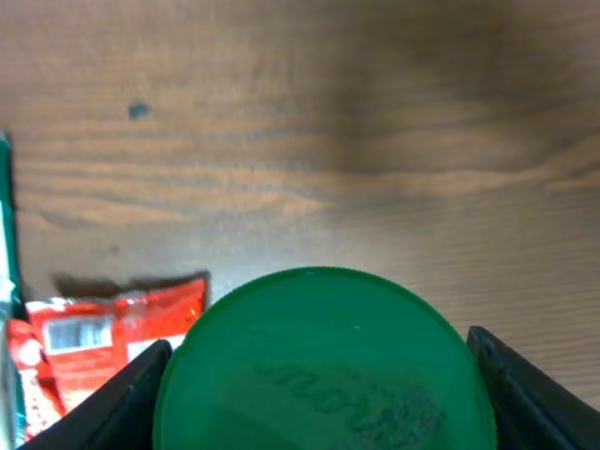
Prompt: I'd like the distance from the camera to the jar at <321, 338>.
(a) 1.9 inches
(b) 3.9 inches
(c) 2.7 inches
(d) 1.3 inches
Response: (c)

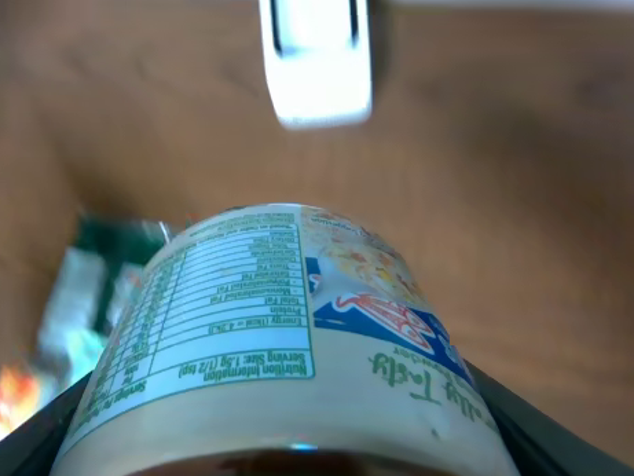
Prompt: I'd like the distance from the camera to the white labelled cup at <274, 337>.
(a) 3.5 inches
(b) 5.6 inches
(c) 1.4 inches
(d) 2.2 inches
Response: (d)

